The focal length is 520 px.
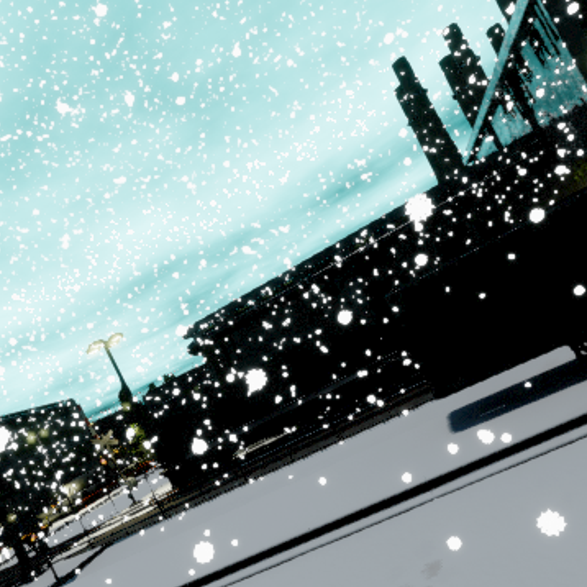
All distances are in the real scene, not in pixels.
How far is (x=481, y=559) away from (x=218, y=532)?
8.92 meters

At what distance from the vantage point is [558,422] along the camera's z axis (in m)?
9.63

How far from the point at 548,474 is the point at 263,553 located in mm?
5569

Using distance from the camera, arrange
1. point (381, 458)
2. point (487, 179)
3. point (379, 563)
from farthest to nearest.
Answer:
point (487, 179)
point (381, 458)
point (379, 563)

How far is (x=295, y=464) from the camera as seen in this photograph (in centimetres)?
1928

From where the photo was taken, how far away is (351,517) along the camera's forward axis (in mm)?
9951

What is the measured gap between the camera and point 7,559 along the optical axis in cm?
3832

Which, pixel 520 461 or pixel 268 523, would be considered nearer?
pixel 520 461

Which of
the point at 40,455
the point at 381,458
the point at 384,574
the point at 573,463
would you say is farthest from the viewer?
the point at 40,455

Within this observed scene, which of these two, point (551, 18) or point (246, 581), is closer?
point (246, 581)

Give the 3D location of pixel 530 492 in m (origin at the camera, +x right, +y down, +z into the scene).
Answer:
(3.58, 3.09, 7.91)

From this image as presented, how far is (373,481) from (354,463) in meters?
2.68

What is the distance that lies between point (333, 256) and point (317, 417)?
16.2 metres

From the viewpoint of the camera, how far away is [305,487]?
13968 millimetres

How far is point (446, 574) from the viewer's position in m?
6.53

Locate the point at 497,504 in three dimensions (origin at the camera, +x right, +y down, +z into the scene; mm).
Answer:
(3145, 3324, 8007)

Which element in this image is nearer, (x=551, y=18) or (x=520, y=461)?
(x=520, y=461)

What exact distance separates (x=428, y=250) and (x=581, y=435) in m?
25.2

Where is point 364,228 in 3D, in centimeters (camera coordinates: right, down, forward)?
(527, -456, 4183)

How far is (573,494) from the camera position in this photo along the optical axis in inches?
285

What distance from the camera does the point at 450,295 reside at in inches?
491

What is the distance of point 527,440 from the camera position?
31.6 feet

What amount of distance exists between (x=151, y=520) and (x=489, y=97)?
1542 inches
